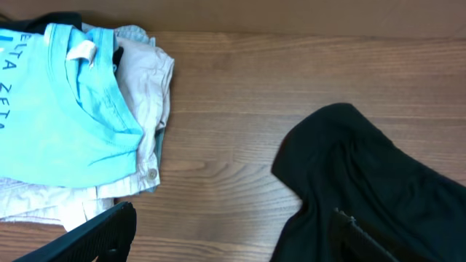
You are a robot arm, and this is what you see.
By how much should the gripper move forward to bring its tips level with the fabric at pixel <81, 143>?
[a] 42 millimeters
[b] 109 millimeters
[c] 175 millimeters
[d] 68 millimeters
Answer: c
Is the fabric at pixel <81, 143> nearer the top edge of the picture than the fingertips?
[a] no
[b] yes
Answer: b
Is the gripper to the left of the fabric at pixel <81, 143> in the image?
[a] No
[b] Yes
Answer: a
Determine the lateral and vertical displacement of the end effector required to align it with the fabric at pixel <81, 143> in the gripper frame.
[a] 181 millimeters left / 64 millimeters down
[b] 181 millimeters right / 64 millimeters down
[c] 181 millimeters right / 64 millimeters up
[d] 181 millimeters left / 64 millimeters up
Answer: a
